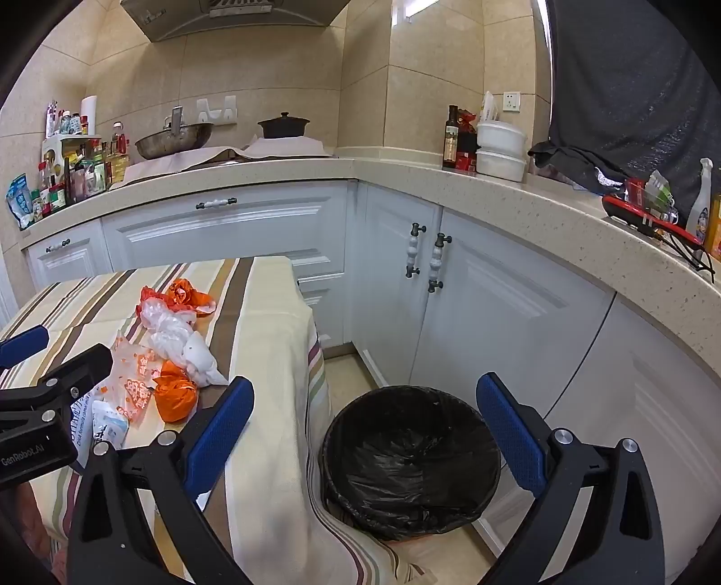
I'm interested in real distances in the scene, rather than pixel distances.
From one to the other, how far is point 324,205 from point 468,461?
752 millimetres

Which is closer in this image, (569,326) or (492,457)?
(569,326)

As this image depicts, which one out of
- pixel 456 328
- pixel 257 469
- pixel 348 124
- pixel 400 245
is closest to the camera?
pixel 257 469

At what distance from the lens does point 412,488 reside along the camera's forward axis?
0.380m

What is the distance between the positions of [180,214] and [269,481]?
743 millimetres

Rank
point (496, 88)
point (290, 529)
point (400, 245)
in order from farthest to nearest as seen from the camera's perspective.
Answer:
point (496, 88), point (400, 245), point (290, 529)

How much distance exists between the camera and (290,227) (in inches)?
30.90

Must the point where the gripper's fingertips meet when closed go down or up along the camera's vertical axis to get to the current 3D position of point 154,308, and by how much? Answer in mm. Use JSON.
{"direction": "up", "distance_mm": 30}

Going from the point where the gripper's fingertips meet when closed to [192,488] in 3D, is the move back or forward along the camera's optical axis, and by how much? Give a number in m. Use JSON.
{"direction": "back", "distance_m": 0.077}

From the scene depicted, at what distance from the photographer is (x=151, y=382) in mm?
207

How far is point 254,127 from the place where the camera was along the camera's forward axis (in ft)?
3.306

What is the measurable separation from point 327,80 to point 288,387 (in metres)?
1.389

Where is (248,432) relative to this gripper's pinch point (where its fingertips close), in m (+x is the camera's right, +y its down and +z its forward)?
(-0.094, 0.069, 0.064)

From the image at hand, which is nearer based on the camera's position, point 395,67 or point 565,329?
point 565,329

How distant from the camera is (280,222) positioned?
2.506 ft

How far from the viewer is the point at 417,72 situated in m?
0.709

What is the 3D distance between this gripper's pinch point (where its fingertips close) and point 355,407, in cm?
33.8

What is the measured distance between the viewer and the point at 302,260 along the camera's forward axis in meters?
0.863

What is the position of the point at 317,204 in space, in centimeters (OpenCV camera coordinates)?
(-13.8, -29.5, 78.5)

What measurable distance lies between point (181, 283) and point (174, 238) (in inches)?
18.66

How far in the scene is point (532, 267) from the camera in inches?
12.85

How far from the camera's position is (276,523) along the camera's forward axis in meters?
0.132

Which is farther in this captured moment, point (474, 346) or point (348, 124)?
point (348, 124)

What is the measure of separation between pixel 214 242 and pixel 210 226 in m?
0.050

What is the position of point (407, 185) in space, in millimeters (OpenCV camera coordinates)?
(89, -240, 526)

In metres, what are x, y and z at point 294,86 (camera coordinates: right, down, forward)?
(-0.328, -1.014, 0.971)

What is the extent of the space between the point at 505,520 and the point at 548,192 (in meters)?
0.945
